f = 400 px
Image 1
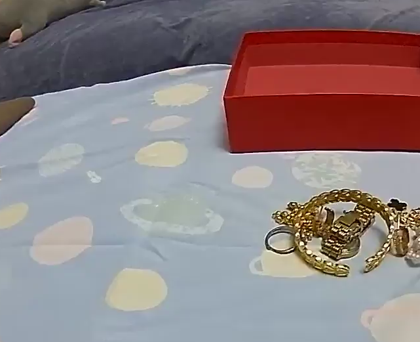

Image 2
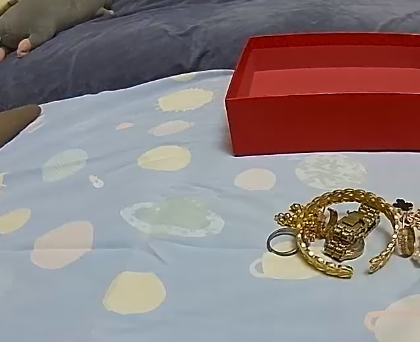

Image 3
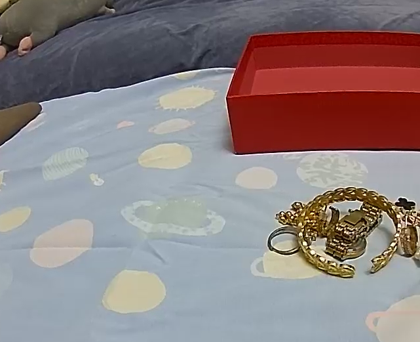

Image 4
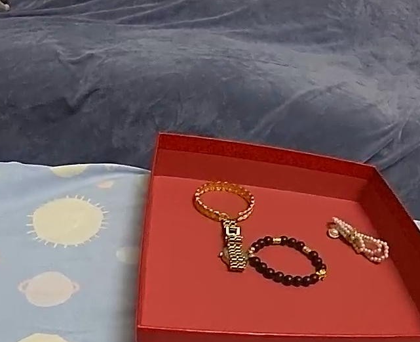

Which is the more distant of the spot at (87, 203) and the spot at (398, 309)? the spot at (87, 203)
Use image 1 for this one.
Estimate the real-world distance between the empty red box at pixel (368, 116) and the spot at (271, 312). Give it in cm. 18.0 centimetres
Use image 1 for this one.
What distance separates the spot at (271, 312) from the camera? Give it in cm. 18.9 centimetres
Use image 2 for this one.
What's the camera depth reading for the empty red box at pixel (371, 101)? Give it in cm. 28.3 centimetres
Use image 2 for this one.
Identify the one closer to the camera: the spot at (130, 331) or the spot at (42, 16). the spot at (130, 331)
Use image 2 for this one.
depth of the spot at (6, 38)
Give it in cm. 111.9 centimetres
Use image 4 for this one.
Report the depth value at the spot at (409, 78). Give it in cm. 108.3 centimetres
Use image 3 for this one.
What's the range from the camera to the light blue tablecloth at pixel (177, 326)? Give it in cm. 18.3 centimetres
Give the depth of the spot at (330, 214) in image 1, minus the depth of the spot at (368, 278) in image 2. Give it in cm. 4.3 centimetres
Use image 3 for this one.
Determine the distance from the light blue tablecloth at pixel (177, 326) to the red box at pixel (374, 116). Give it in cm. 20.9 centimetres
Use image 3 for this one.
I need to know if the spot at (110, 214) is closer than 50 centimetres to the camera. yes
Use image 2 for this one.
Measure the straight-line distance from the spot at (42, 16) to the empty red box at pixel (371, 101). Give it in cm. 113.7 centimetres
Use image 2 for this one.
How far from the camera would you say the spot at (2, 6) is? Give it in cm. 111.4 centimetres
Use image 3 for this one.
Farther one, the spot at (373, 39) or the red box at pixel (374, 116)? the spot at (373, 39)
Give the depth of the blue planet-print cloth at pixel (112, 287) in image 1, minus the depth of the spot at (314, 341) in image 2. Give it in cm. 5.4 centimetres
